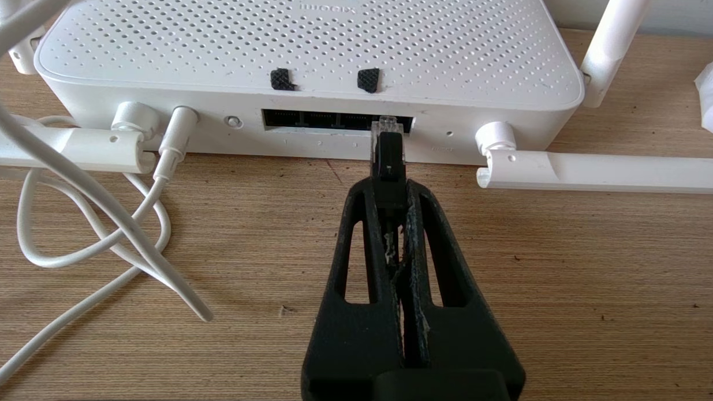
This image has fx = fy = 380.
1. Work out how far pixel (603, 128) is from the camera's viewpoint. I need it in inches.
7.3 inches
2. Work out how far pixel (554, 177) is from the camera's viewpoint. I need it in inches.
5.2 inches
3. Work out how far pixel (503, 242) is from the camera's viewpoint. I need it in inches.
5.7 inches
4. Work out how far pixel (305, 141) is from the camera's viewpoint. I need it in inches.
5.9 inches
